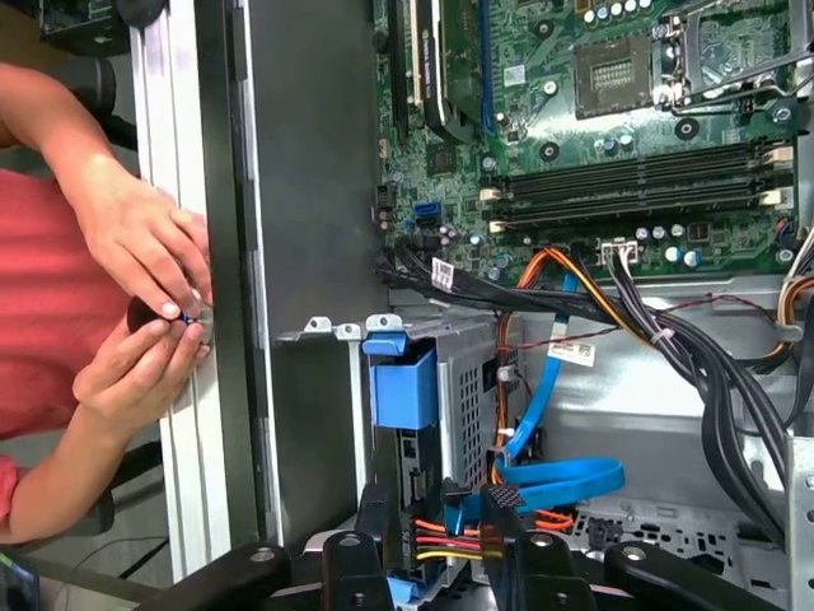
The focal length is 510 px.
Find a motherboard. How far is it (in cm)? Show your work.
Pixel: (589, 127)
Edges: (379, 141), (795, 141)
Apparent size = 795 - 379 = 416 px
Real size ~ 24.2 cm
Depth = focal length * real size / apparent size = 510 * 24.2 / 416 = 29.7 cm
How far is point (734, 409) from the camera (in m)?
0.21
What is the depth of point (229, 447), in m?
0.23
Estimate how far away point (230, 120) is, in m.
0.22
